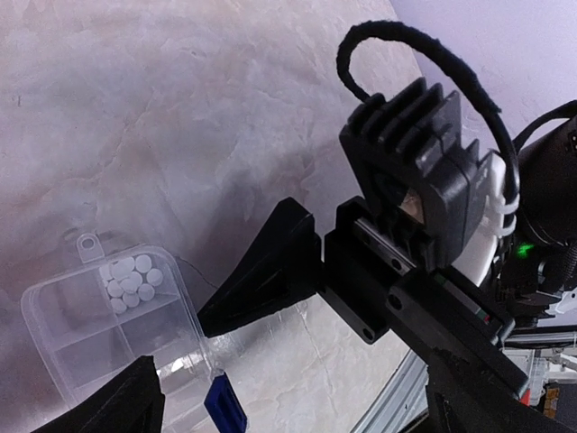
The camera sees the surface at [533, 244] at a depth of 15.9 cm.
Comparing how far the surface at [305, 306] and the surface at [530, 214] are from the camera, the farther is the surface at [305, 306].
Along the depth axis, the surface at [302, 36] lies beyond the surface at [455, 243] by 17.5 cm.
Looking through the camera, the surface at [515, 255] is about 17.2 cm away.
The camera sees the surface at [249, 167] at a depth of 19.5 cm.
